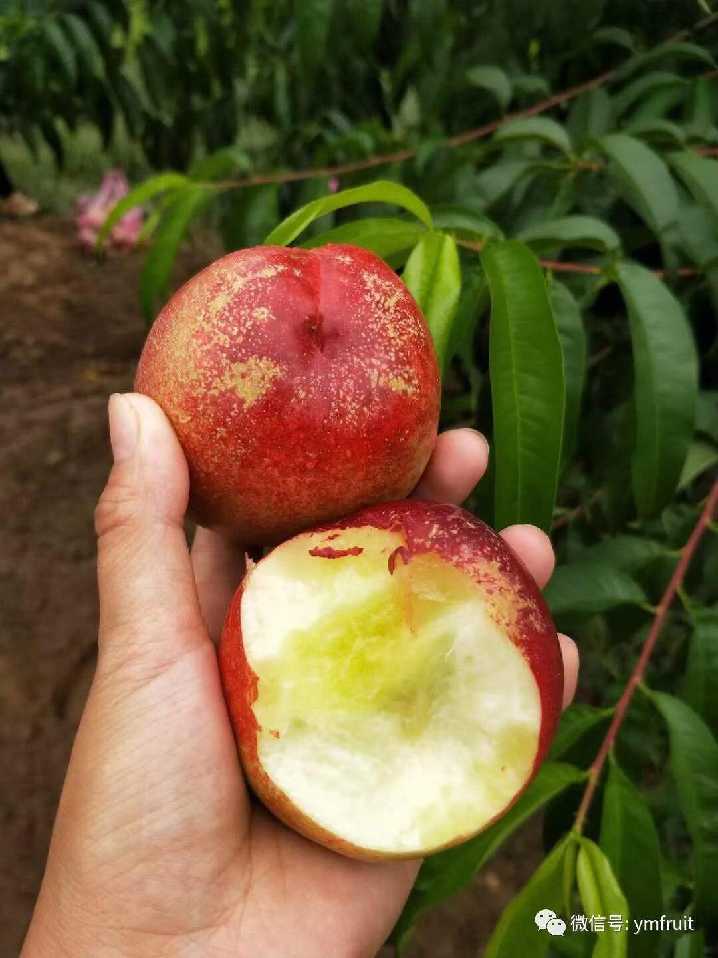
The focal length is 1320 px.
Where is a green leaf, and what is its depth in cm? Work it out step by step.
Location: (524, 387)
Endpoints: (515, 241), (532, 522)
Size in pixels = √((532 - 515)² + (522 - 241)²) = 282 px
Physical size ≈ 10.5 cm
Depth = focal length × physical size / size in pixels = 1320 × 10.5 / 282 = 49.1 cm
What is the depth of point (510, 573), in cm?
45.1
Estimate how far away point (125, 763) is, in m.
0.468
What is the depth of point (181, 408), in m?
0.464
